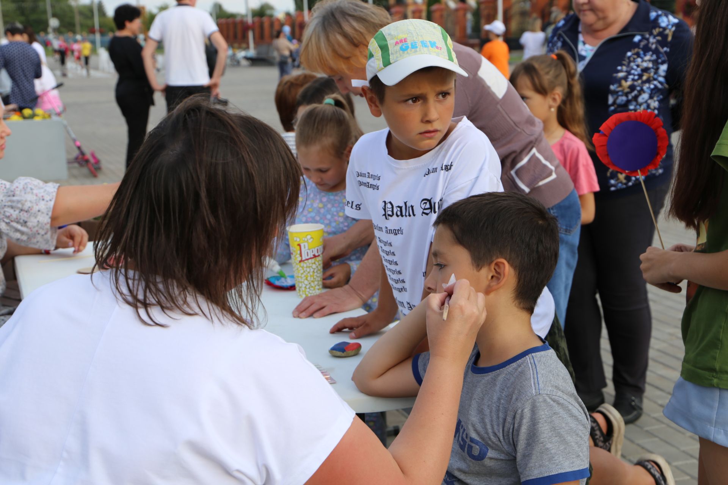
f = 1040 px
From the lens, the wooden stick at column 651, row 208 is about 2.32 m away.
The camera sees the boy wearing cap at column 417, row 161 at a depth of 2.25 m.
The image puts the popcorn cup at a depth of 2.60 m.
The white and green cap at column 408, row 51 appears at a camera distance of 2.16 m.
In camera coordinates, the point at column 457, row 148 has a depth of 2.19 m.
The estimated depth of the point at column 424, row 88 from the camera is 2.20 m.
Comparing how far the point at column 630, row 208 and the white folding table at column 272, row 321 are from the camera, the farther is the point at column 630, row 208.
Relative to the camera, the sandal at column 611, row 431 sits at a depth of 2.73 m.
